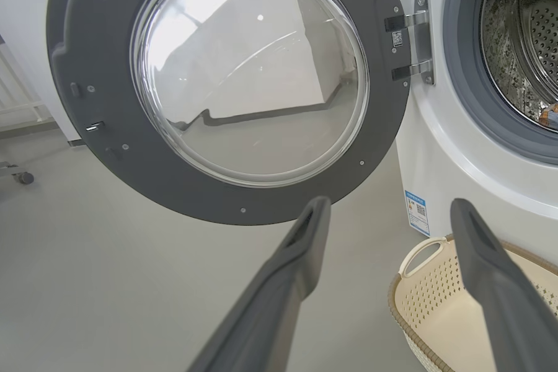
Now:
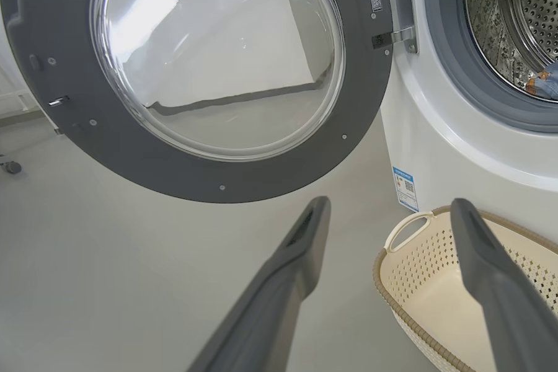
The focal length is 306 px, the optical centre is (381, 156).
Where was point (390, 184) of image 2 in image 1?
[402, 208]
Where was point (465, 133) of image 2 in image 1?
[480, 162]
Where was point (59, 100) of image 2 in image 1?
[95, 125]
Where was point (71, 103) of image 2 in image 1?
[106, 128]
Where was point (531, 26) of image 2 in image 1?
[541, 57]
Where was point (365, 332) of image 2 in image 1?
[377, 358]
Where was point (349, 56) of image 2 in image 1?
[369, 87]
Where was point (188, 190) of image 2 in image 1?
[210, 212]
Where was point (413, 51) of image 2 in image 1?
[430, 83]
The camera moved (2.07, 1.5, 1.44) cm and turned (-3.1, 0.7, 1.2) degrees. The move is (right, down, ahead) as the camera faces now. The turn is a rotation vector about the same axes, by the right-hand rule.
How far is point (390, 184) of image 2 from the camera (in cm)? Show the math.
Same point in image 1: (402, 208)
Lens distortion: small
Without the rotation = (402, 208) rotated by (3.1, -0.7, -1.2) degrees = (399, 191)
Parallax in x = 399 - 390 = 9 px, too small to triangulate
Depth ≈ 83.2 cm
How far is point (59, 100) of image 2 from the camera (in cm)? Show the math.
Same point in image 1: (95, 125)
Lens distortion: too large to triangulate
Depth ≈ 31.2 cm
